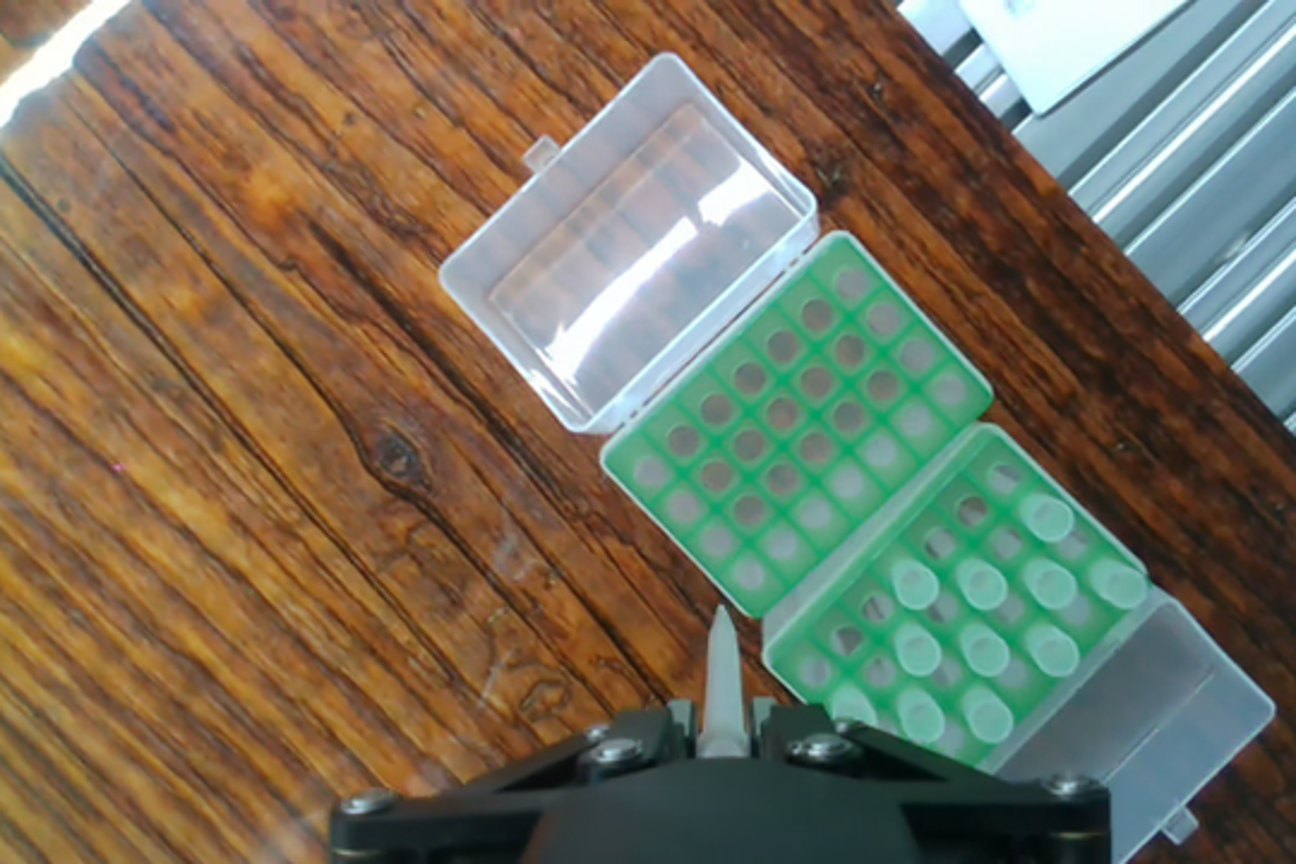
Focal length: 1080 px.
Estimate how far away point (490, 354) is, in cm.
52.1
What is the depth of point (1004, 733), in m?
0.38
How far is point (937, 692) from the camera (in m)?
0.39
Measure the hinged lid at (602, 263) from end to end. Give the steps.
True size ≈ 12.7 cm
Opposite edges: (506, 356), (743, 128)
Size in the image = sqrt((743 - 506)^2 + (356 - 128)^2) = 329 px
